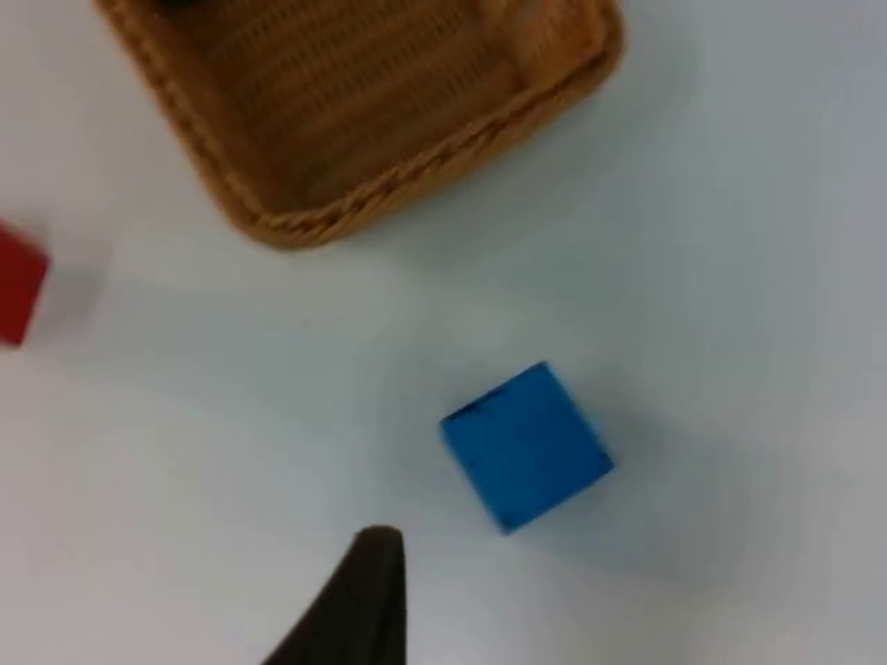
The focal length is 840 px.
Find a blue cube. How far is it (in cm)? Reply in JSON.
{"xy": [525, 446], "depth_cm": 32.1}
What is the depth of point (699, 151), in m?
0.406
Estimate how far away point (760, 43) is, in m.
0.420
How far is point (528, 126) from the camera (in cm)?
34.7
